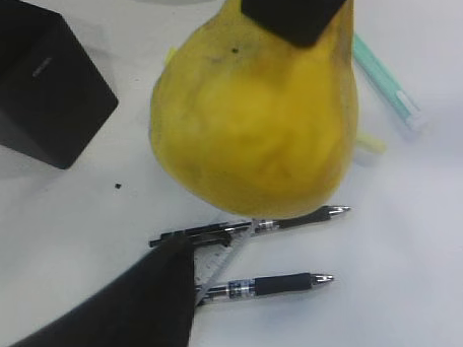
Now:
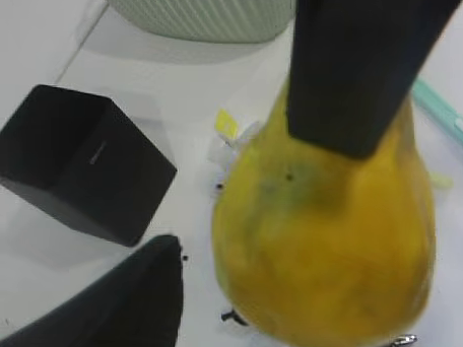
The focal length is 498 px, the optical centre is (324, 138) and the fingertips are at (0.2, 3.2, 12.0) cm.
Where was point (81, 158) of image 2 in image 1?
[24, 69]
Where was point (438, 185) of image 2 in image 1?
[371, 147]
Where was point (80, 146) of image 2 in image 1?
[25, 56]
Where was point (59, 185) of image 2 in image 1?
[0, 92]
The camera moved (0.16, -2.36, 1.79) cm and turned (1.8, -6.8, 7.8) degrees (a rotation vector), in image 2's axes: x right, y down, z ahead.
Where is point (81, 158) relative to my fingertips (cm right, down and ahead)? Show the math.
In image 1: (24, 69)
Lens distortion: small
Corrected for the turn = (24, 69) rotated by (-1.8, 6.8, -7.8) degrees = (95, 123)
Disparity in y = 123 - 158 = -35 px
Pixels from centre = 123 - 138 = -15 px
Depth = (focal length * move down - pixels from centre * move ahead) / disparity = (498 * (-2.36) - (-15) * 1.79) / (-35) = (-1175.28 - (-26.85)) / (-35) = -1148.43 / (-35) = 32.8 cm
Right of the camera ≈ -15.9 cm
Down from the camera ≈ 1.3 cm
Offset = (right, down, depth) - fingertips = (-15.9, 1.3, 32.8) - (0.2, 3.2, 12.0) = (-16.1, -1.9, 20.8) cm
Would closing now pinch that exact spot? no
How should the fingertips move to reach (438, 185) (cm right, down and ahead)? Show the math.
In image 1: (371, 147)
Lens distortion: small
Corrected for the turn = (371, 147) rotated by (-1.8, 6.8, -7.8) degrees = (433, 152)
Disparity in y = 152 - 185 = -33 px
Pixels from centre = 152 - 138 = 14 px
Depth = (focal length * move down - pixels from centre * move ahead) / disparity = (498 * (-2.36) - 14 * 1.79) / (-33) = (-1175.28 - 25.06) / (-33) = -1200.34 / (-33) = 36.4 cm
Right of the camera = (x - centre x) * depth / focal length = (438 - 324) * 36.4 / 498 = 8.3 cm
Down from the camera = (y - centre y) * depth / focal length = (185 - 138) * 36.4 / 498 = 3.4 cm
Offset = (right, down, depth) - fingertips = (8.3, 3.4, 36.4) - (0.2, 3.2, 12.0) = (8.1, 0.2, 24.4) cm
Would closing now pinch that exact spot? no
